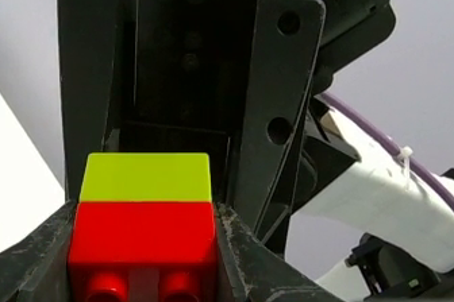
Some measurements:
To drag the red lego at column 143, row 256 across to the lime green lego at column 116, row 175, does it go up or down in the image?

up

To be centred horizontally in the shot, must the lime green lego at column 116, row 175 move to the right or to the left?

right

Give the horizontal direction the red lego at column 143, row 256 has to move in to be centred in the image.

right

